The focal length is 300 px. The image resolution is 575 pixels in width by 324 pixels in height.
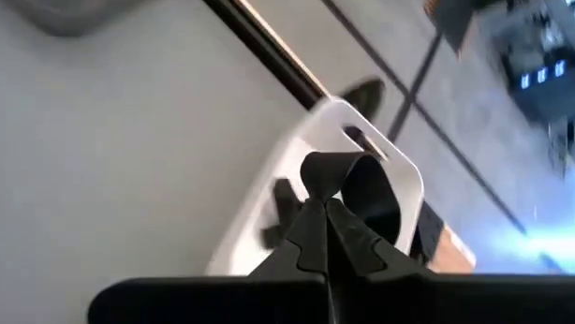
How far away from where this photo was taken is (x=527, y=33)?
100.39 inches

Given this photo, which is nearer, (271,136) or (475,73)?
(271,136)

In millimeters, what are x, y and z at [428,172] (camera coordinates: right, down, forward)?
(863, 66, 1836)

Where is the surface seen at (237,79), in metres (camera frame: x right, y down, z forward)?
(-0.051, -0.085, 0.313)

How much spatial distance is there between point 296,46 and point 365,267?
1552 mm

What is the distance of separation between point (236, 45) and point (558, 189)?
3.714 metres

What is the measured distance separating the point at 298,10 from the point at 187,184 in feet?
5.017

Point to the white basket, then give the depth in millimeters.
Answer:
[408,190], 306 millimeters

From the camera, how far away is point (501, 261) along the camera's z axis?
205.9cm

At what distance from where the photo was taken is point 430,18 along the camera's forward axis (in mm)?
2271

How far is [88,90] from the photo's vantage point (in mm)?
241

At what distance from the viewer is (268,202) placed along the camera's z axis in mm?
290

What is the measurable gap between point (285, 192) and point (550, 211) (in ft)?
11.053

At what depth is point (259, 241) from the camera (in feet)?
0.912

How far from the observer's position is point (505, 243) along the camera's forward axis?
2142 mm

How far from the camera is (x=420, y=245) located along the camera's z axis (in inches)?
14.45

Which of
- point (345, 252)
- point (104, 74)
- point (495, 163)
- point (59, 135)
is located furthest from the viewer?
point (495, 163)

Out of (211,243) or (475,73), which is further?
(475,73)
